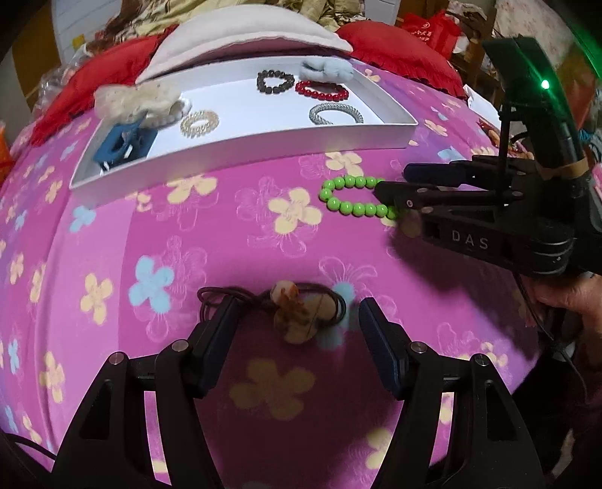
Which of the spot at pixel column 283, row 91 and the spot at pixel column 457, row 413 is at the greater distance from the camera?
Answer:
spot at pixel column 283, row 91
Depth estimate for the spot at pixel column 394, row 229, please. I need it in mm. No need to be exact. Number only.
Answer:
161
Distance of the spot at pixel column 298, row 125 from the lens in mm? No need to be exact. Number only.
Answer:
211
